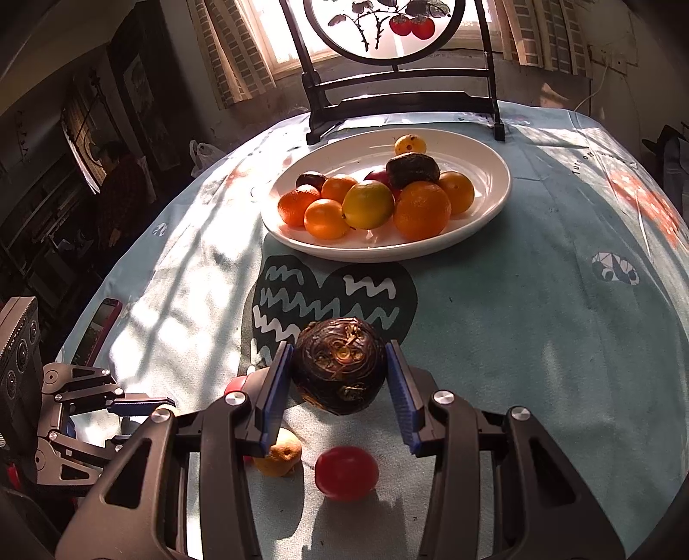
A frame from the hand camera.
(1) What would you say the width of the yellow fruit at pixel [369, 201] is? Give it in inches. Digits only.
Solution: 1.6
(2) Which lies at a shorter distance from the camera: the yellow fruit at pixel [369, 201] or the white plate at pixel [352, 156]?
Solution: yellow fruit
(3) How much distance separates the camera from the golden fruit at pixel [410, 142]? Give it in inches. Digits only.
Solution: 10.9
